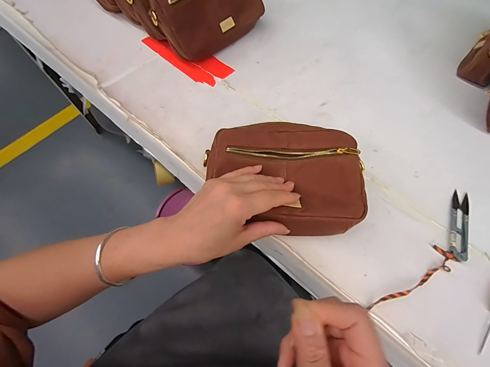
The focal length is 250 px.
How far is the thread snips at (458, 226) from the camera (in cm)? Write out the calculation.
Edge pixels: (458, 193), (456, 260)
True size ≈ 8.9 cm
Size in the image = √((458 − 456)² + (260 − 193)²) = 67 px
Distance from the camera = focal length × true size ÷ size in the image = 250 × 8.9 ÷ 67 = 33.2 cm
